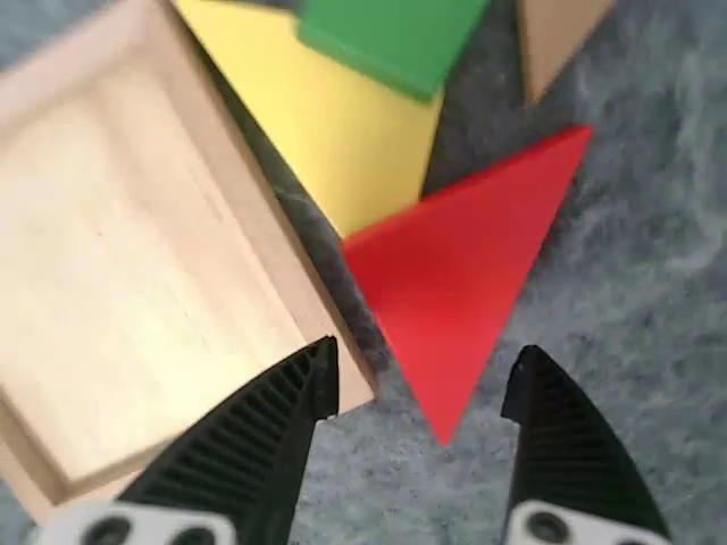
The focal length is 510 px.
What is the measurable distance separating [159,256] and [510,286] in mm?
100

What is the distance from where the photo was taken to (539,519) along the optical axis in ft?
0.240

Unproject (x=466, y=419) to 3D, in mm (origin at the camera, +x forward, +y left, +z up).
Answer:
(157, -33, -46)

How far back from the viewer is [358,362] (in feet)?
0.486

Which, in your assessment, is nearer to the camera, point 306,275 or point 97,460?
point 306,275

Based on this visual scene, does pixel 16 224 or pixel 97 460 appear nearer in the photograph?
pixel 16 224

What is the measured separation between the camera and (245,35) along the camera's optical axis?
0.417ft

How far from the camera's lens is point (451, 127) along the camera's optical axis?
13.6 cm

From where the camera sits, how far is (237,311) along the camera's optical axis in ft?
0.507

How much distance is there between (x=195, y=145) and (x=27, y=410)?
0.107 metres

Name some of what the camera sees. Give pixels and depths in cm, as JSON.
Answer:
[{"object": "tan triangle", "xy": [556, 34], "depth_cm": 12.2}, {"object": "green square", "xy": [393, 34], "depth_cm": 11.6}, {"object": "yellow triangle", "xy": [329, 136], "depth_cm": 13.3}]

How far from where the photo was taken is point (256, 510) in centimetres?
7.8

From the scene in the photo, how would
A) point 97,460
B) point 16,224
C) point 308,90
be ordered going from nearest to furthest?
point 308,90 < point 16,224 < point 97,460

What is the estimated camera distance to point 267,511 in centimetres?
8.1

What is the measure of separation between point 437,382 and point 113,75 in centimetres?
11.9

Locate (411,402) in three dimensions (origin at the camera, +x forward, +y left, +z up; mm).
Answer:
(158, -16, -42)

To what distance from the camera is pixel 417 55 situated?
4.59 inches

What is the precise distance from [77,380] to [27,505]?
0.050m
